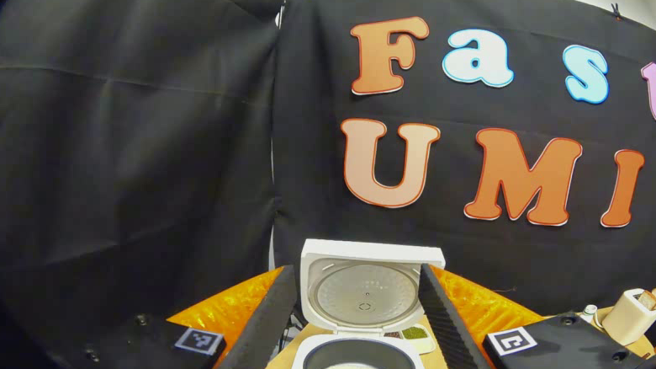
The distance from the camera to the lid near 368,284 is 16.3 in.
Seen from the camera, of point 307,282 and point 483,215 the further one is point 483,215.
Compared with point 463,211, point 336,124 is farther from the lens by 6.0 in.
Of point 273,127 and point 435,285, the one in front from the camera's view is point 435,285.
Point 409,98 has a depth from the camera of 29.6 in.
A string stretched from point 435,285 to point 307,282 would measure 13.0 in.
